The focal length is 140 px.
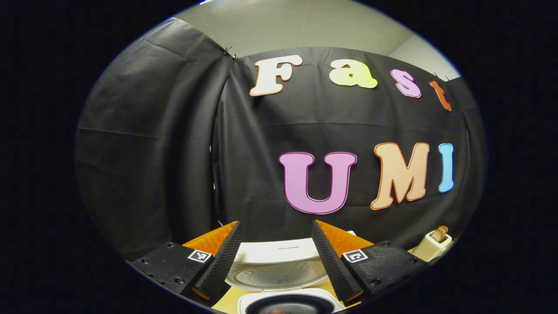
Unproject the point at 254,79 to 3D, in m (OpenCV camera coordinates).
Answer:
(-0.132, -0.510, 0.668)

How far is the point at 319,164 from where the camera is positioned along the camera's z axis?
0.536 meters

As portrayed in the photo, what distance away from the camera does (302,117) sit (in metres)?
0.563

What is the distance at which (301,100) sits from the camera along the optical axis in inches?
22.44

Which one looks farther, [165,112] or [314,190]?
[314,190]

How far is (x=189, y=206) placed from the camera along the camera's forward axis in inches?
17.00

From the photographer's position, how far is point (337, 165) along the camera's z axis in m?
0.501

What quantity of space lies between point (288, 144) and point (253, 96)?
347mm

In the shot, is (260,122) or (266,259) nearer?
(266,259)

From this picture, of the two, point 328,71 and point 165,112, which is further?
point 328,71

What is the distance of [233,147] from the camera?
598 mm

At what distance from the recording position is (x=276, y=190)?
570 mm

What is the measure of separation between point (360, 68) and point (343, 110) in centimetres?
32.9

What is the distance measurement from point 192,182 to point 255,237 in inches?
15.59

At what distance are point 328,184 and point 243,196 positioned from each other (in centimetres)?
36.4

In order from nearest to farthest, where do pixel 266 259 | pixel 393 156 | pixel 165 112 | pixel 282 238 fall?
pixel 266 259 < pixel 165 112 < pixel 393 156 < pixel 282 238

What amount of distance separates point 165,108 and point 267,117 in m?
0.440

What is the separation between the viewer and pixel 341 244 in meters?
0.084

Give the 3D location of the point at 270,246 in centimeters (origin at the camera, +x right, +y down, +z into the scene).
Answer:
(-1.1, 13.4, 15.3)

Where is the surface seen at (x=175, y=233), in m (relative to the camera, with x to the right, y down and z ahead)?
(-0.361, 0.301, 0.320)

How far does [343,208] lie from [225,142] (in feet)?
1.944

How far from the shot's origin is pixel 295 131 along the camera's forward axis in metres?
0.570

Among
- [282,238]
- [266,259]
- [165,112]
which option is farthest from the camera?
[282,238]
